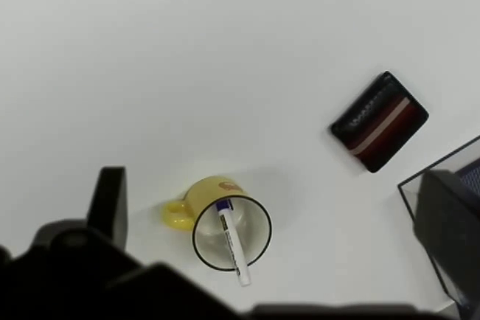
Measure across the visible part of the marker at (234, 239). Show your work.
Real span ≈ 10.4 cm
Opposite edges: (222, 200), (248, 285)
Apparent span = √((248 − 222)² + (285 − 200)²) = 89 px
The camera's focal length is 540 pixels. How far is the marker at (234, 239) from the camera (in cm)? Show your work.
Distance = focal length × real span ÷ apparent span = 540 × 10.4 ÷ 89 = 63.1 cm
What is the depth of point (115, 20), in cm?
62.9
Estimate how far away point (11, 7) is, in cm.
60.5
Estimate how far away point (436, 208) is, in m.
0.149
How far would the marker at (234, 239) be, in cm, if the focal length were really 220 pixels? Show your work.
Distance = focal length × real span ÷ apparent span = 220 × 10.4 ÷ 89 = 25.7 cm
